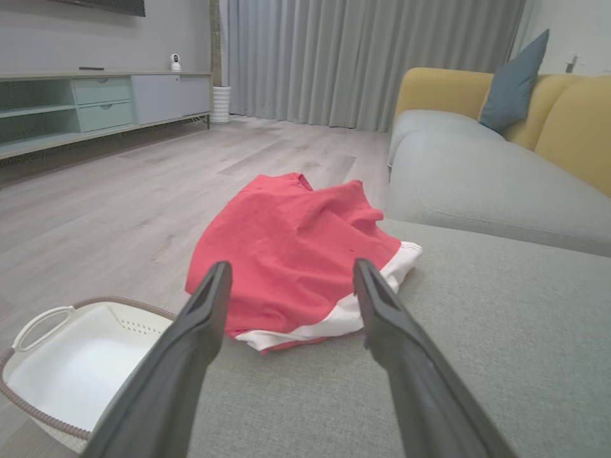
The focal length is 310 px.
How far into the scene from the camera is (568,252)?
464 millimetres

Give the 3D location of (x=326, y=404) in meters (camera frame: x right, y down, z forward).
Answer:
(0.015, 0.129, 0.222)

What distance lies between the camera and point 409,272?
370 millimetres

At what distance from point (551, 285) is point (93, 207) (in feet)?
5.083

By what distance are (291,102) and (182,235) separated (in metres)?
3.082

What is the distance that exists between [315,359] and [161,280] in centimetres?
80.3

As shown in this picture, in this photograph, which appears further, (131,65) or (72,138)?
(131,65)

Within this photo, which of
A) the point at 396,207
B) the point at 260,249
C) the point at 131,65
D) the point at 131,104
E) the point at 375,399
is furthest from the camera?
the point at 131,65

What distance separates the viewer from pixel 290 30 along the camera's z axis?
3.489 metres

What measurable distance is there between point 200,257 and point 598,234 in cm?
76.2

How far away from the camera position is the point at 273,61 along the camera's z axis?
3.668m

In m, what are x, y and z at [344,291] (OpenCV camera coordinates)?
(0.033, 0.054, 0.269)

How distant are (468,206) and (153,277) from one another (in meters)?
0.877

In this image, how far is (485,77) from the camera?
248.2cm

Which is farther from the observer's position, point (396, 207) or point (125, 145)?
point (125, 145)

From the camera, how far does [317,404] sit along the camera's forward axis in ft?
0.729

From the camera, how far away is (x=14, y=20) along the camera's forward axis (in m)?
1.565

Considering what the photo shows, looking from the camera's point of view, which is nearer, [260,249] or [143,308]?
[260,249]

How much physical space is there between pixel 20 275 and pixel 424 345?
1.200 m

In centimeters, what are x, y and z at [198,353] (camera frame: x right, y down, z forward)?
(-2.6, 3.0, 7.3)

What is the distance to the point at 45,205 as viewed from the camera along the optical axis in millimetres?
1286

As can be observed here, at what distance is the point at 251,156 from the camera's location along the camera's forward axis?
7.375ft

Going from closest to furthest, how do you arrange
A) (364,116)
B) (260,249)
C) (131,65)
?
1. (260,249)
2. (131,65)
3. (364,116)
